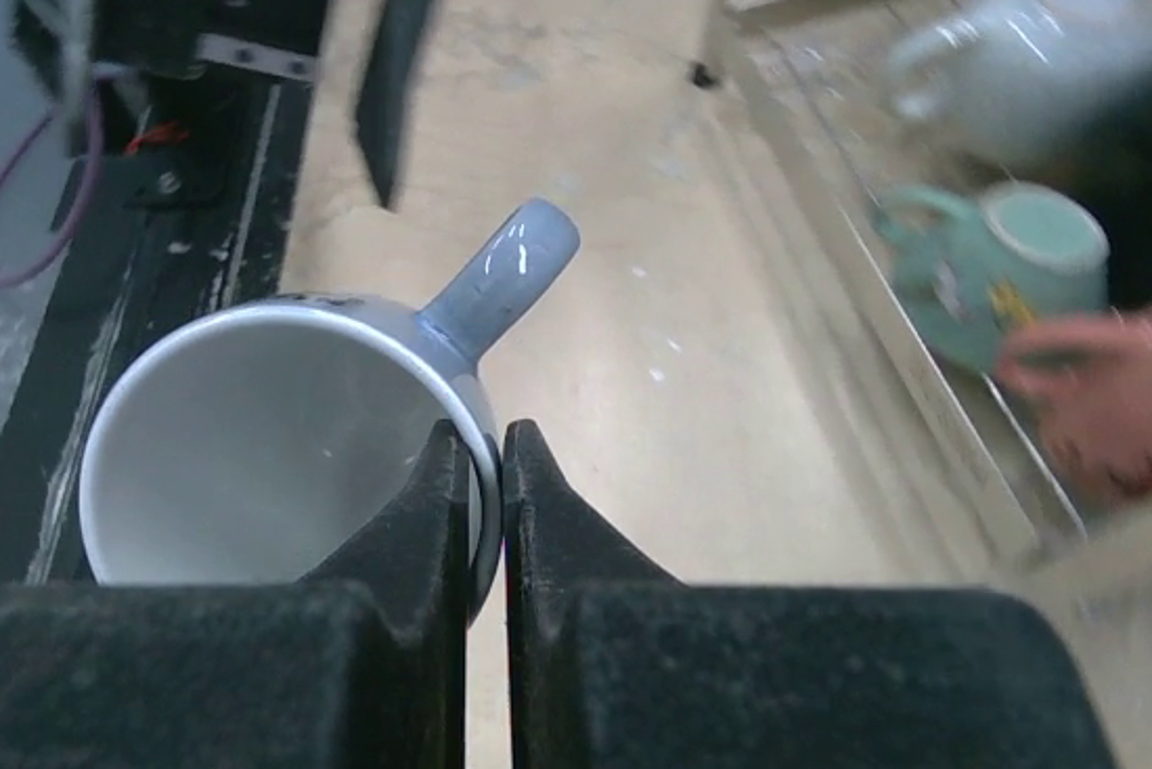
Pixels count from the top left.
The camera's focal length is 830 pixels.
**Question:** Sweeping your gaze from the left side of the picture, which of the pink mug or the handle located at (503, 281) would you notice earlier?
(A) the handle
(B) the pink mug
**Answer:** (A)

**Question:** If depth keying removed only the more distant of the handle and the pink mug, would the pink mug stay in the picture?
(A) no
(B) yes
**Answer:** (A)

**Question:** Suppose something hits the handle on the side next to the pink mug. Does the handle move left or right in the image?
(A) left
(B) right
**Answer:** (A)

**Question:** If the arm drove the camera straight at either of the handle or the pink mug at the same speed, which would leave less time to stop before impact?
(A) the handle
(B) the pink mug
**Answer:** (A)

